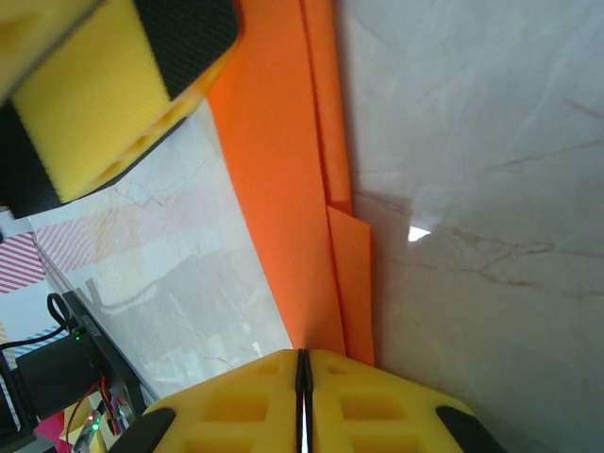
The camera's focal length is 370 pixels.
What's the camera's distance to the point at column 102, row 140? 84 mm
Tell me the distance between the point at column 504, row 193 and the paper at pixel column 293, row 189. 42 mm
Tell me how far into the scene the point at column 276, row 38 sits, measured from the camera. 71 mm
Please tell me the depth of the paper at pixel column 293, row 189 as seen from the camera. 81 mm
